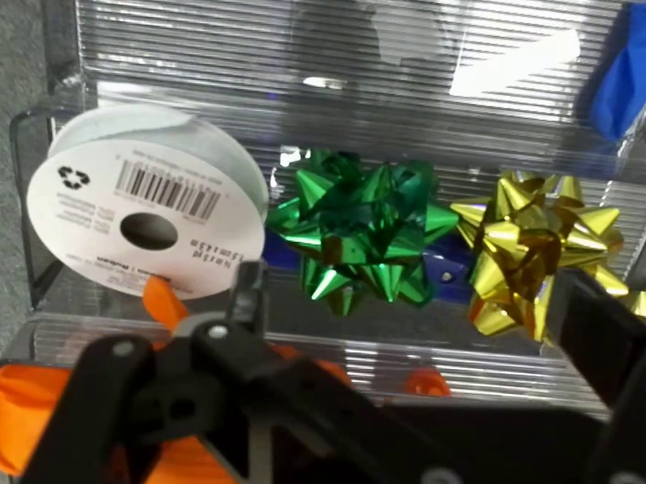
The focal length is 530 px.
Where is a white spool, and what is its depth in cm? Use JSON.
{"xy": [146, 194], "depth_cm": 17.0}
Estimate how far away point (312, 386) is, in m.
0.09
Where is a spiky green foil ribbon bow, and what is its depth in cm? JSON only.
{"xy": [361, 222], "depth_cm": 18.4}
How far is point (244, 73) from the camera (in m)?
0.23
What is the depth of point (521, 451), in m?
0.09
